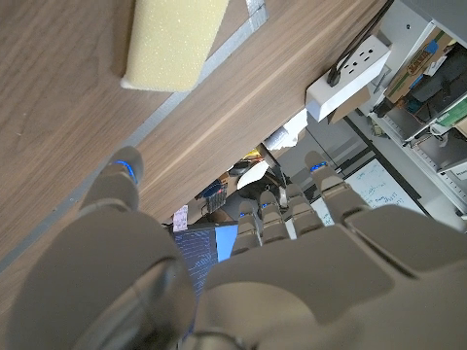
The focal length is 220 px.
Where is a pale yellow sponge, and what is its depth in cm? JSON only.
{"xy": [176, 24], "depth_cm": 17.4}
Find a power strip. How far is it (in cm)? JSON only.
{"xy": [325, 97], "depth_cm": 39.4}
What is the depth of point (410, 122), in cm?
173.4
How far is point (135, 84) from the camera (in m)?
0.200
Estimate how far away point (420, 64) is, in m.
1.194
